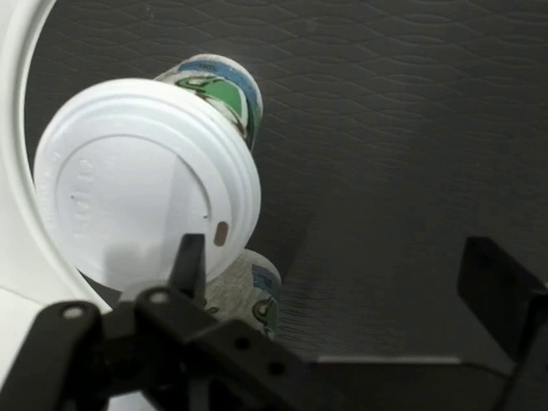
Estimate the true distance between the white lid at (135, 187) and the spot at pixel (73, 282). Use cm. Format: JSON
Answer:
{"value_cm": 28.7}
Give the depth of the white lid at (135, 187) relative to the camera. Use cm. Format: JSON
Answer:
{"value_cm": 17.1}
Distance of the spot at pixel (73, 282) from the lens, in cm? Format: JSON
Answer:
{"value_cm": 41.6}
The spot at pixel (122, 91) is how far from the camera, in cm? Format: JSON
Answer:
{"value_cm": 16.4}
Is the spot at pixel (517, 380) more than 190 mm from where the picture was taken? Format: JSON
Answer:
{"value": false}
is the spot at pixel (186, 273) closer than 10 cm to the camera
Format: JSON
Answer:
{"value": false}
